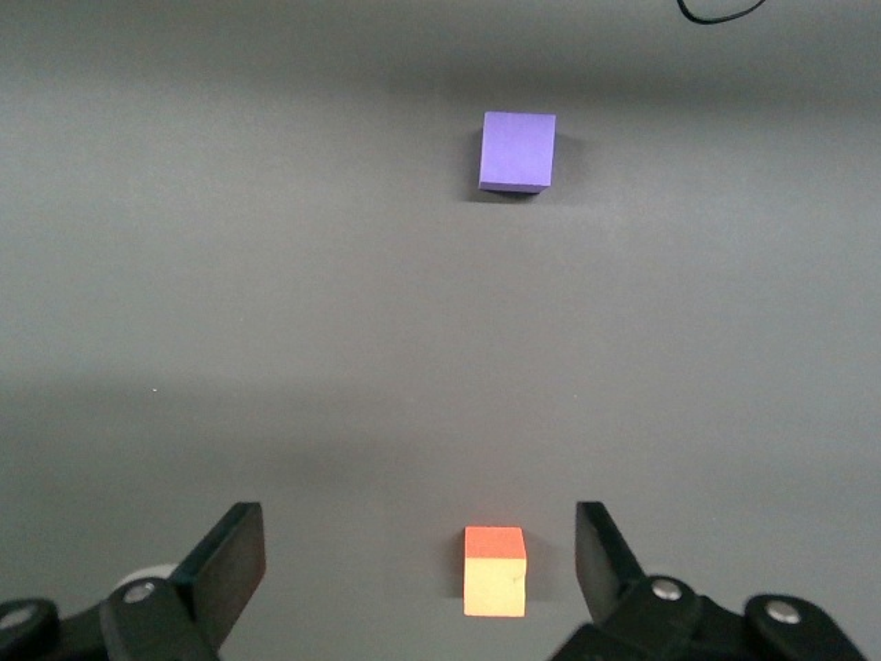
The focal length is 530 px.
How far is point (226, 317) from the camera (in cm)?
55.5
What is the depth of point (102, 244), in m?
0.55
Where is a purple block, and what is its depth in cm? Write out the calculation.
Pixel: (518, 138)
Opposite edges: (515, 190), (519, 113)
Size in pixels = sqrt((519 - 515)^2 + (190 - 113)^2) = 77 px
Real size: about 6.5 cm
Depth = focal length * real size / size in pixels = 530 * 6.5 / 77 = 44.7 cm
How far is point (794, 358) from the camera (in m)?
0.53
